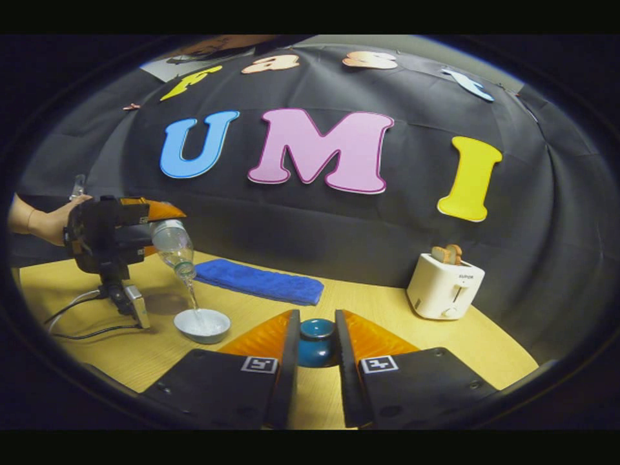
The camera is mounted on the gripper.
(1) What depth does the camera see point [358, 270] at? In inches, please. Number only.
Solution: 22.1
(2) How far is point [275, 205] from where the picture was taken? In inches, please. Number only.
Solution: 21.5
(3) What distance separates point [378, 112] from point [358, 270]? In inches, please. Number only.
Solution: 21.6
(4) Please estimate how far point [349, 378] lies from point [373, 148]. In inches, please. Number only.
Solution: 21.3
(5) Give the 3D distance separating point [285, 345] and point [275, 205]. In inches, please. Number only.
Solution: 19.4
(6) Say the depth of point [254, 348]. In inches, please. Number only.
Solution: 3.2
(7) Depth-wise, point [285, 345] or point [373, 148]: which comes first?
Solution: point [285, 345]
